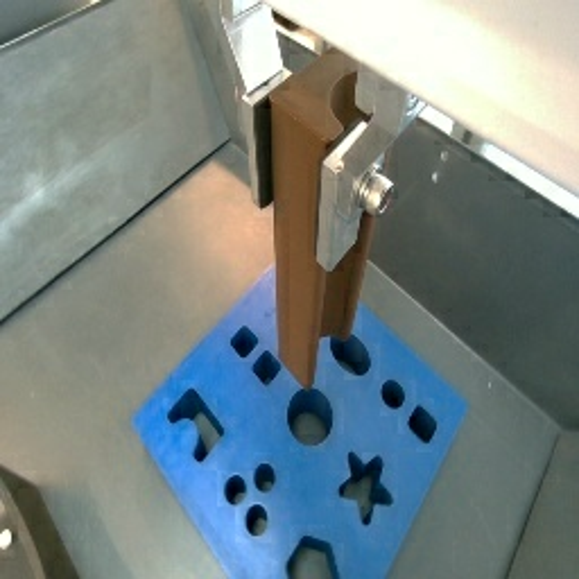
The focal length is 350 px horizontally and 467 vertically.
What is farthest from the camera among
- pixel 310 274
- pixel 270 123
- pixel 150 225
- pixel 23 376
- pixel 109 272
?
pixel 150 225

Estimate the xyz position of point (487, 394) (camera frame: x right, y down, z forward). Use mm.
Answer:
(231, 90, 396)

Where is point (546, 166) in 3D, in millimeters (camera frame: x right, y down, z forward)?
(47, -16, 62)

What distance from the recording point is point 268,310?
0.39 meters

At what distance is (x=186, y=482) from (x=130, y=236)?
29.7 centimetres

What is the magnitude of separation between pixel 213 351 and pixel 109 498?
14.9cm

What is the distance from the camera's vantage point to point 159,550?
32.8 centimetres

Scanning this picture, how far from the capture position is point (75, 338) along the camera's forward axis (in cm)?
42.7

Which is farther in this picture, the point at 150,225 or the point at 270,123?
the point at 150,225

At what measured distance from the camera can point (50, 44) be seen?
435 mm

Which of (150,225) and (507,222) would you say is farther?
(150,225)

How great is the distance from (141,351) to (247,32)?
363 millimetres

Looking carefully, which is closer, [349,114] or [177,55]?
[349,114]

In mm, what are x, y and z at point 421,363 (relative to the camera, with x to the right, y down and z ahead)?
(141, 56, 358)

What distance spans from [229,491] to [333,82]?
28.0 cm

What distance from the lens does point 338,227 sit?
0.12 meters

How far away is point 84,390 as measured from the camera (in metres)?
0.40

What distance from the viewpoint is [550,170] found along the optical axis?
62mm

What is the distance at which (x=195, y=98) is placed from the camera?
0.55 metres

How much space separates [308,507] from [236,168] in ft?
1.31

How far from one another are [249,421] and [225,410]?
0.084ft

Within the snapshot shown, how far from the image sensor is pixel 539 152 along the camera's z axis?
62 mm

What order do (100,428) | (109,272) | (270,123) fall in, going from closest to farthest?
(270,123), (100,428), (109,272)
